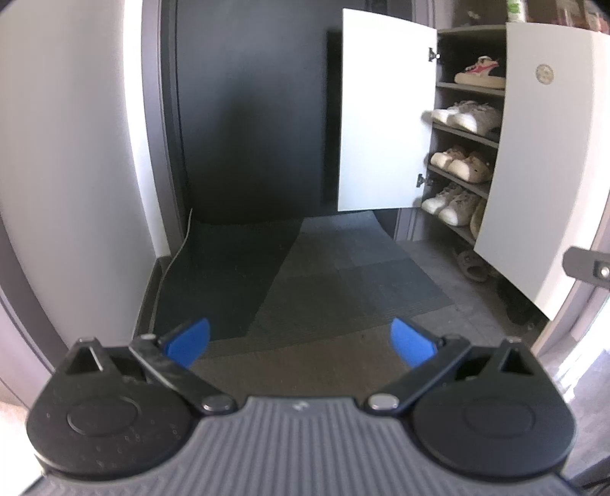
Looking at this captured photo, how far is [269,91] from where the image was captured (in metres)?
1.012

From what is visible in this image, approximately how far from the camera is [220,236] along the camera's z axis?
1289 millimetres

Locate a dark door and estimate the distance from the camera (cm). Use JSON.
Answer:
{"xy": [251, 115], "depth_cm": 105.6}

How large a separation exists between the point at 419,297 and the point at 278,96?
3.142 ft

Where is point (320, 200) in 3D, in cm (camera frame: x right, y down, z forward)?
(6.8, -23.7, 131.8)

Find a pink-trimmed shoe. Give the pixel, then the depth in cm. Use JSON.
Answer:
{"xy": [480, 71], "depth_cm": 65.1}

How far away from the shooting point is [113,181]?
0.692m

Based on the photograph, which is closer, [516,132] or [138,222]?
[516,132]

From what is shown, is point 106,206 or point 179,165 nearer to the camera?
point 106,206

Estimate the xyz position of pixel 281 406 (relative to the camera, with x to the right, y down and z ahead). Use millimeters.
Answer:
(-6, 36, 58)

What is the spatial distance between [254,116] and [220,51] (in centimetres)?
32.5

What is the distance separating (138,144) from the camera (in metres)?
0.857

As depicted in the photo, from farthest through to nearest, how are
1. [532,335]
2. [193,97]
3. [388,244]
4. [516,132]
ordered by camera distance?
[388,244], [193,97], [532,335], [516,132]

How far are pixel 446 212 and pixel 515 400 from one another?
1104 millimetres

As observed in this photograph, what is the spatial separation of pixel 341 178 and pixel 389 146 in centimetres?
23.5

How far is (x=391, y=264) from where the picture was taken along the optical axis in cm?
112.6

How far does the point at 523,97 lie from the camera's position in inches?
20.68

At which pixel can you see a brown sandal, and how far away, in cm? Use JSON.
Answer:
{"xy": [471, 265], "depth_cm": 107.1}

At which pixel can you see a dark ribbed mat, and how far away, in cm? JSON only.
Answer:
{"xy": [336, 282], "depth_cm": 103.1}

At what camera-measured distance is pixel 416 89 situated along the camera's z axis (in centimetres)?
89.7

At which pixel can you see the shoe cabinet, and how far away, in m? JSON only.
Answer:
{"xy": [467, 86], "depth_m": 0.731}

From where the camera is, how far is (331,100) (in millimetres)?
1068

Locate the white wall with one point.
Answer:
(68, 153)
